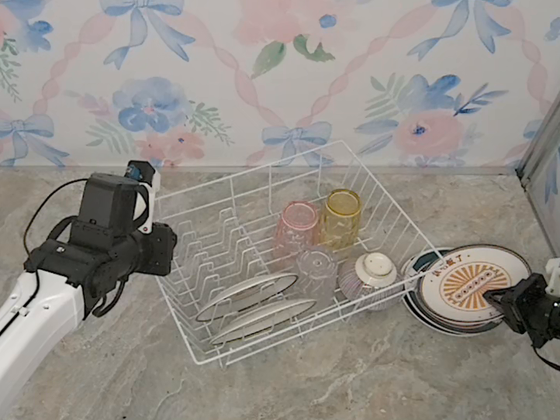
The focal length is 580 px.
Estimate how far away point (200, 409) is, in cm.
90.7
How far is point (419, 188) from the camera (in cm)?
120.4
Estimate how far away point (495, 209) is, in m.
1.166
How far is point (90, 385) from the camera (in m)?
0.930
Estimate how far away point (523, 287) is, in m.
0.854
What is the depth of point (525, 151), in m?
1.230
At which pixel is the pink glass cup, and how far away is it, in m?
(299, 228), 0.988 m
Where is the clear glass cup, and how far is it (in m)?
(311, 277), 0.932 m
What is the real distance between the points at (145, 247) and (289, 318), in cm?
33.4
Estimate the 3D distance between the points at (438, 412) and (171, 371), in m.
0.426
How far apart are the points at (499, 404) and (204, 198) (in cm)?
64.3
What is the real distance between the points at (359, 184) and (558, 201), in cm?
44.1
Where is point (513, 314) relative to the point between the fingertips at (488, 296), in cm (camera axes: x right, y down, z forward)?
-0.6, 1.6, -9.2
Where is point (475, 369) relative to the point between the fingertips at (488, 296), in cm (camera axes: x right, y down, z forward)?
-2.1, 12.0, -0.1
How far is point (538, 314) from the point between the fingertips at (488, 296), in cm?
12.2
